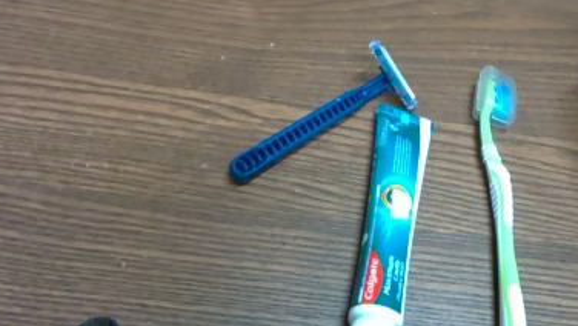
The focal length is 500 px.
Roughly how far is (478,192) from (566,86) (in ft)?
0.39

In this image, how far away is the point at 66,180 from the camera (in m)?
0.25

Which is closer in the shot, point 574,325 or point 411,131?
point 574,325

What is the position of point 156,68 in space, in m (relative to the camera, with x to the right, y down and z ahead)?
(-0.072, -0.053, 0.295)

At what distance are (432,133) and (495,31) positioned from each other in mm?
116

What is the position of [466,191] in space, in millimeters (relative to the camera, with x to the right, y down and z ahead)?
(93, 15, 249)

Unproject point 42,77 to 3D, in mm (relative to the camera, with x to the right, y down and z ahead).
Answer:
(-127, -45, 287)

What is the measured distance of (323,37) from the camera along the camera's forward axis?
1.046ft

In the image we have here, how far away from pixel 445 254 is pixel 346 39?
0.16m

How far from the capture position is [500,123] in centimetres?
27.8

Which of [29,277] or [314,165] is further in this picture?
[314,165]

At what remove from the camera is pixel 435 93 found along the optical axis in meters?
0.29

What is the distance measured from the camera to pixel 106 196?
24.3 cm

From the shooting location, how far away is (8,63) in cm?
29.3

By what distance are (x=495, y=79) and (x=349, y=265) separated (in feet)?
0.53

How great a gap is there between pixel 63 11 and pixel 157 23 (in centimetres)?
5.5

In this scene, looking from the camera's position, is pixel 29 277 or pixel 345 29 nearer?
pixel 29 277

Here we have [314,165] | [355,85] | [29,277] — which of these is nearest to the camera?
[29,277]

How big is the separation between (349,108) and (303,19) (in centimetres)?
8.7

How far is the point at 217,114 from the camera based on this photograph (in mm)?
276

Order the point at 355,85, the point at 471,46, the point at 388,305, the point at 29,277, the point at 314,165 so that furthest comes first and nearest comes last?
the point at 471,46 → the point at 355,85 → the point at 314,165 → the point at 29,277 → the point at 388,305

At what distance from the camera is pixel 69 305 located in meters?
0.21

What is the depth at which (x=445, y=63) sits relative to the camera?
31.0 cm
